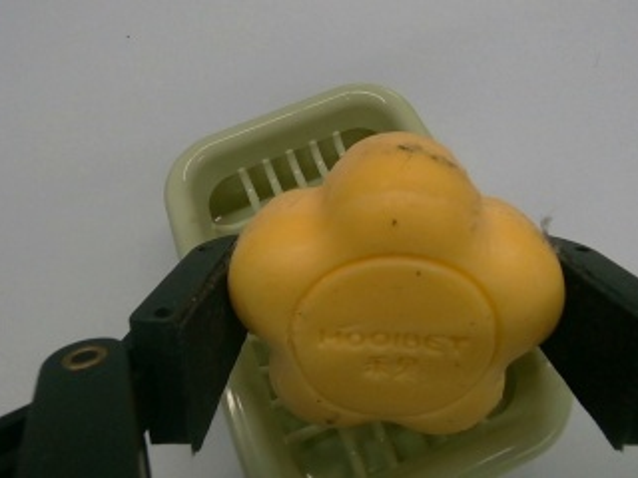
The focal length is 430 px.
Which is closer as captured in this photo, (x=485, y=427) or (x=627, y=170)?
(x=485, y=427)

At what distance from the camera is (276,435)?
0.111 m

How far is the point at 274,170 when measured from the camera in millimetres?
151

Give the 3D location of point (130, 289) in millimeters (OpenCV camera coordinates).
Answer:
(-68, 18, 159)

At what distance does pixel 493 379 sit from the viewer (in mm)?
73

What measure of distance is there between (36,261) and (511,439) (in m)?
0.171

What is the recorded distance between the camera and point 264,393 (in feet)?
0.365

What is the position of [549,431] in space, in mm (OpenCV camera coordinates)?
(54, 45, 99)

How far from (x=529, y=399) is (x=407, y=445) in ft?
0.108

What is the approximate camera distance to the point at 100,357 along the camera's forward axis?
0.220 feet

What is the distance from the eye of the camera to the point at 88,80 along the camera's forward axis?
0.201 metres

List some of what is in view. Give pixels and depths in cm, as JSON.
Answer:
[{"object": "orange soap", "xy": [395, 285], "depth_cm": 6.8}, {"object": "green soap dish", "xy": [218, 170], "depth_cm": 14.5}]

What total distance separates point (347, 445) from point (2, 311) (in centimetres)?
13.3

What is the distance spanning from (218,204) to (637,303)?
0.124 m

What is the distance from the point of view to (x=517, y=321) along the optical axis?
0.069 meters

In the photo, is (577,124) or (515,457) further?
(577,124)

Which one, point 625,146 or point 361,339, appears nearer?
point 361,339

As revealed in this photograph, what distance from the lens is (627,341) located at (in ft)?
0.218
